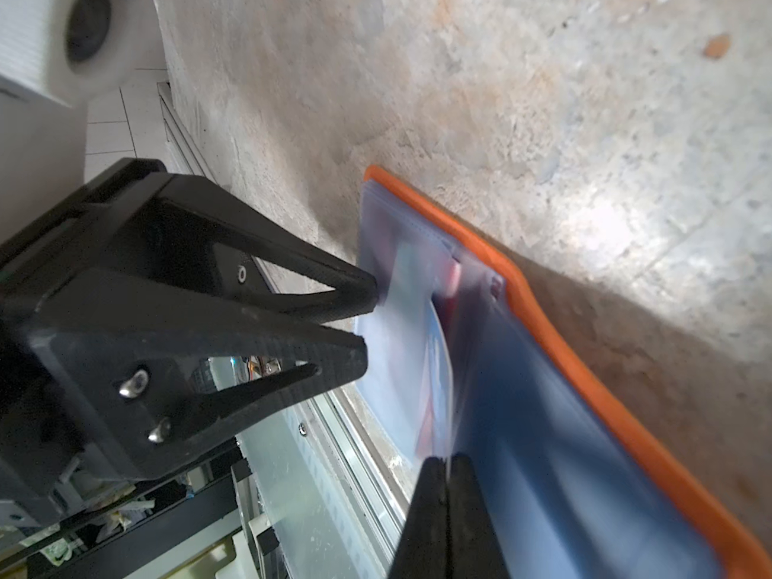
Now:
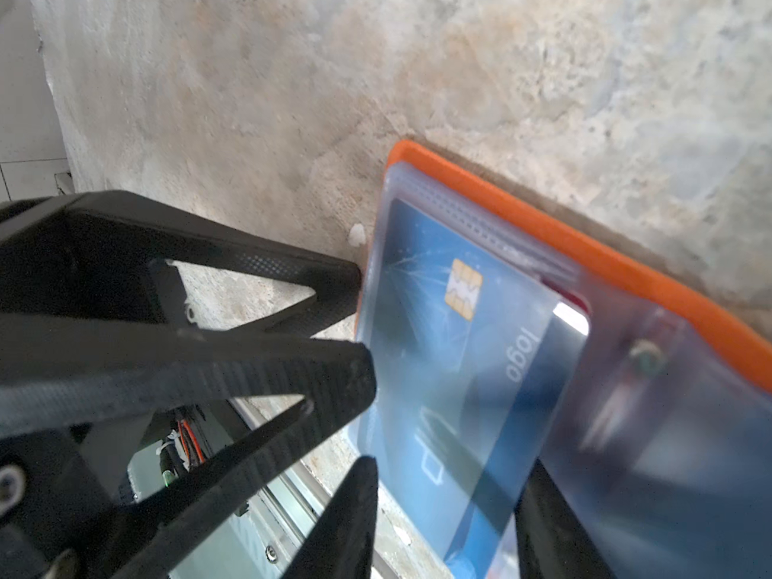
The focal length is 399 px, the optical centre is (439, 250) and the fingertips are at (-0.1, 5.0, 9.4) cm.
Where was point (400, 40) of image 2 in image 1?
[420, 76]
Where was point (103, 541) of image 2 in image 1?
[184, 416]
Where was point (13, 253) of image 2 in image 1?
[128, 230]
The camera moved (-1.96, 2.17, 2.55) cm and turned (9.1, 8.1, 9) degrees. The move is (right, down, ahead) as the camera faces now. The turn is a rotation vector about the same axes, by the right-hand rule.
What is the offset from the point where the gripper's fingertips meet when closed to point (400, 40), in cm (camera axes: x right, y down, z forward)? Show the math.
Same point in image 1: (420, 76)
Lens distortion: small
Without the rotation = (420, 76) rotated by (-9.1, -8.1, -9) degrees = (344, 153)
Parallax in y = 153 - 40 = 113 px
Pixels from centre = 153 - 250 = -97 px
Depth = (focal length * move down - pixels from centre * move ahead) / parallax = (399 * 2.17 - (-97) * 2.55) / 113 = (865.83 - (-247.35)) / 113 = 1113.18 / 113 = 9.9 cm
Right of the camera: about -1.0 cm
Down from the camera: about -4.8 cm
Offset = (right, down, depth) - fingertips = (-1.0, -4.8, 9.9) - (-0.1, 5.0, 9.4) = (-0.9, -9.8, 0.5) cm
Between the fingers? no
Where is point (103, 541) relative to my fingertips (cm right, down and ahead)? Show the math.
Same point in image 1: (184, 416)
Lens distortion: small, but non-square pixels can throw off triangulation
Depth: about 8.0 cm
Right of the camera: about -6.8 cm
Down from the camera: about 5.5 cm
Offset = (right, down, depth) - fingertips = (-6.8, 5.5, 8.0) - (-0.1, 5.0, 9.4) = (-6.7, 0.5, -1.4) cm
Between the fingers? no
